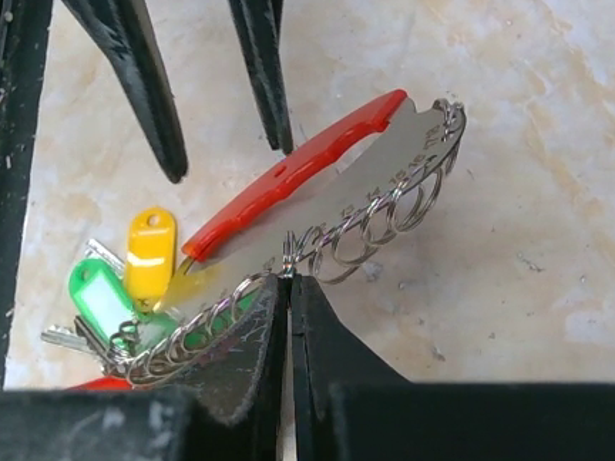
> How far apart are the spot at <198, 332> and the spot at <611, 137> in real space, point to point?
roughly 19.3 cm
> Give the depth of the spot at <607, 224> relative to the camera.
roughly 23.0 cm
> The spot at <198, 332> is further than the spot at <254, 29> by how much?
roughly 6.8 cm
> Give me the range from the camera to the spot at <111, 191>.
roughly 26.7 cm
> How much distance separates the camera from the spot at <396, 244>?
roughly 23.9 cm
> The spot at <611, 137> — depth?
roughly 24.1 cm
